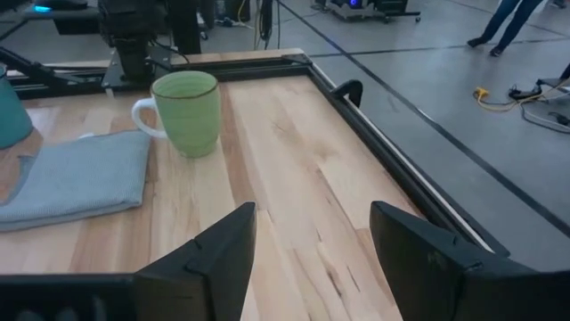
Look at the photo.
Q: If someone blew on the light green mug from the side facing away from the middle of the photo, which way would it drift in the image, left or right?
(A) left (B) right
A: (B) right
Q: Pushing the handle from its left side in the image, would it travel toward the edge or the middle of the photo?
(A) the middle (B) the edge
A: (A) the middle
